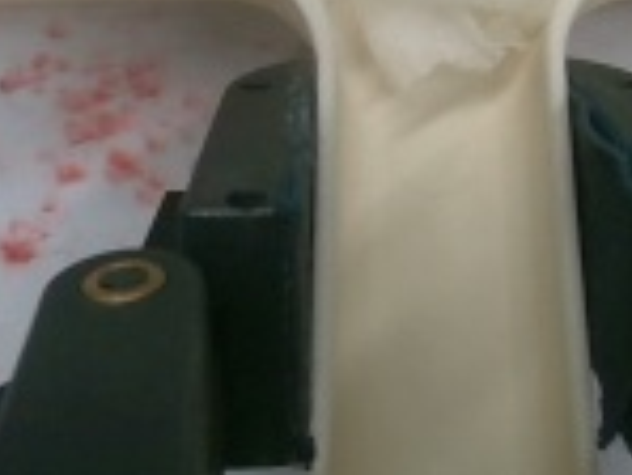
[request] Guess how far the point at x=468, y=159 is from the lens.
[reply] Roughly 4.0 in.
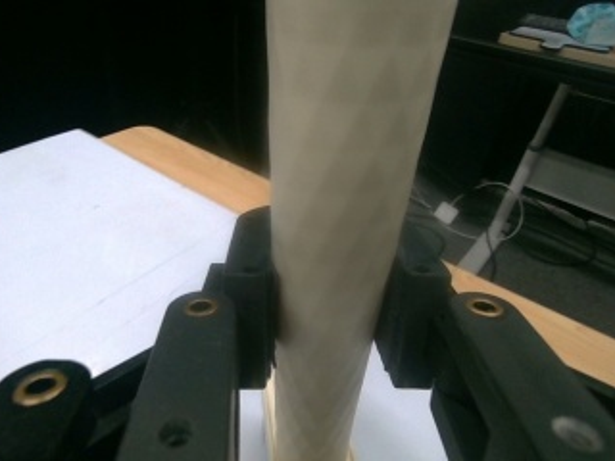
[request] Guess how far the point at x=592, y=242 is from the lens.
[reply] Roughly 67.8 in.
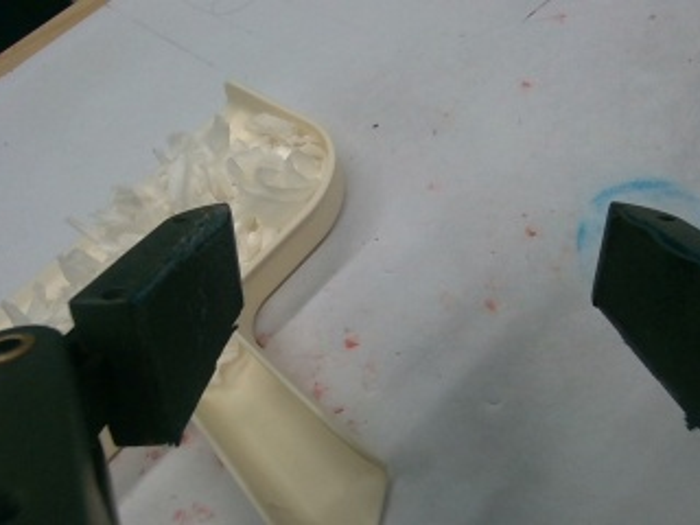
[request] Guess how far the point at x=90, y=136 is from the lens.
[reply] Roughly 10.5 in.
